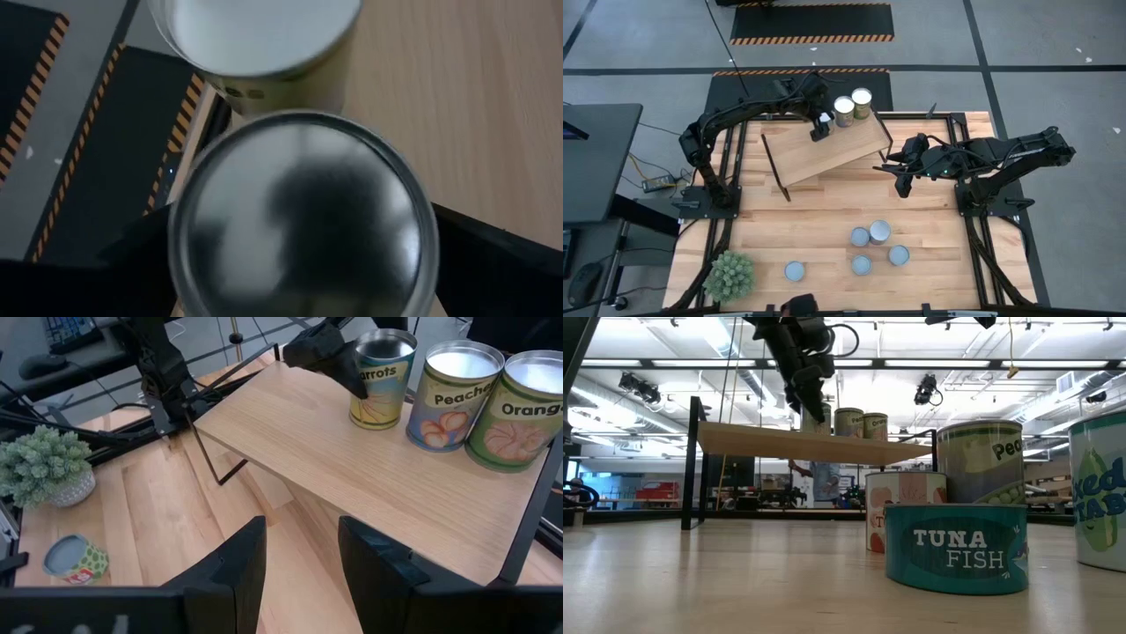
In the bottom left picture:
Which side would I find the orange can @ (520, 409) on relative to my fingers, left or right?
right
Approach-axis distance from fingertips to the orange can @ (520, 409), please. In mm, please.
156
